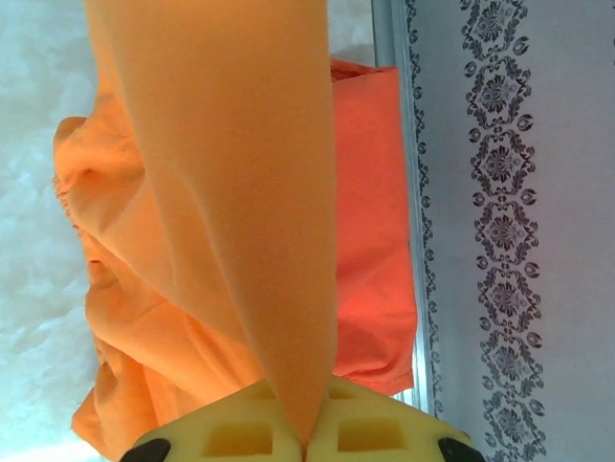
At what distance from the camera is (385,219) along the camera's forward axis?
1.171 feet

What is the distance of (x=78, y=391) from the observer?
1.044 feet

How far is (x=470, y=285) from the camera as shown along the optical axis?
407 millimetres

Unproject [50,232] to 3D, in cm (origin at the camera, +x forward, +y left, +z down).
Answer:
(30.9, 19.7, 0.1)

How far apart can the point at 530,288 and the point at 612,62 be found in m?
0.172

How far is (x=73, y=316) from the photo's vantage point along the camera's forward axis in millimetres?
316

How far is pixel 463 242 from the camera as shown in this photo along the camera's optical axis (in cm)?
40.9

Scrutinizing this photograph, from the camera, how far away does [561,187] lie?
30.5 centimetres

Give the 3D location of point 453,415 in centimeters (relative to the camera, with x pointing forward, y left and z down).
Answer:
(45.3, -16.1, 20.4)

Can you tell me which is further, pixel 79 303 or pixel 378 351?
pixel 378 351

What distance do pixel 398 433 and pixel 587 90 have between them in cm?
30.1

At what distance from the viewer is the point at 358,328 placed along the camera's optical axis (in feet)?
1.222

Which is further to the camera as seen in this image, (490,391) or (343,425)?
(490,391)

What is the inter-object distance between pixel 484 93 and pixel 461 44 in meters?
0.056

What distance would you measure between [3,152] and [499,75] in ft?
1.291

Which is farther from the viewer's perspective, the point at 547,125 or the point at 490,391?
the point at 490,391

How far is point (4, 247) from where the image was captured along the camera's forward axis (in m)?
0.299

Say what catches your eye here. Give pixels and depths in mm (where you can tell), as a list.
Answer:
- red-orange shorts (375, 246): 355 mm
- bright orange shorts (222, 193)
